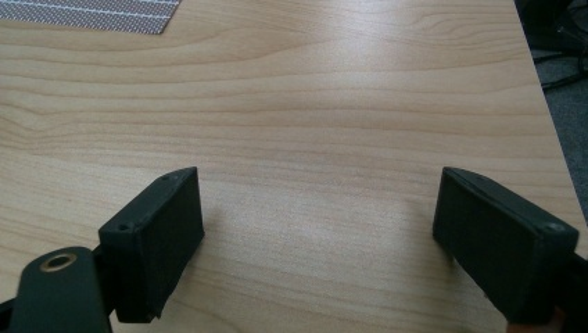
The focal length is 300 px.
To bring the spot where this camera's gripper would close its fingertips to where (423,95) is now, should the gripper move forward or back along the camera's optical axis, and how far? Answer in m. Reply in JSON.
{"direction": "forward", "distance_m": 0.019}

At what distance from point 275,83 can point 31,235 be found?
10.7cm

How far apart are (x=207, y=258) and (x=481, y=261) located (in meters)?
0.078

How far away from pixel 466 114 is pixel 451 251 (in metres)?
0.066

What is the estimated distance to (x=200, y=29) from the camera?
6.02 inches

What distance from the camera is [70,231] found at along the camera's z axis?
0.339 feet

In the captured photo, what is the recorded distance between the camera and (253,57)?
0.143 meters

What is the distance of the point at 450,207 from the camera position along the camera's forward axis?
0.266 ft

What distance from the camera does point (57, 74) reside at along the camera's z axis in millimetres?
139

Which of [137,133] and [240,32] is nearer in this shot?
[137,133]

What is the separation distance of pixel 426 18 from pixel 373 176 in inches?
3.95

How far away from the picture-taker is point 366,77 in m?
0.137

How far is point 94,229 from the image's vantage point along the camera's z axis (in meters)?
0.103

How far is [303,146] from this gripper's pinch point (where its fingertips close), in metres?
0.017

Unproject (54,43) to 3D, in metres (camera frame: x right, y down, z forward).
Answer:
(-0.119, -0.061, 0.149)

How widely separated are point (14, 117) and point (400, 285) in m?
0.166

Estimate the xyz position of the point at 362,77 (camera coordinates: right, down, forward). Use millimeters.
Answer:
(31, -41, 137)

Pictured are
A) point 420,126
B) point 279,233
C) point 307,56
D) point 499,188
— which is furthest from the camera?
point 307,56

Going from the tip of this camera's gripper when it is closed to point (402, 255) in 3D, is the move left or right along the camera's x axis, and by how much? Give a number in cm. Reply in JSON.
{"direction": "right", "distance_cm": 2.7}

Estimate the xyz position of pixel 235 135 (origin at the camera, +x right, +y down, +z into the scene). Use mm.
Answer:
(-24, -12, 122)

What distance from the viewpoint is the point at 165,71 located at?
5.48 inches

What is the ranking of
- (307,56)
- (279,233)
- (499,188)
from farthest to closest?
(307,56) → (279,233) → (499,188)

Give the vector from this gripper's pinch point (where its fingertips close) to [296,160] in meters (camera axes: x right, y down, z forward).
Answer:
(-0.008, -0.009, 0.004)

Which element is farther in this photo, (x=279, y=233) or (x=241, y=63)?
(x=241, y=63)

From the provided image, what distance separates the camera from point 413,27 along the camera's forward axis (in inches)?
6.04

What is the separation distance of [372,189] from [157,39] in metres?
0.127
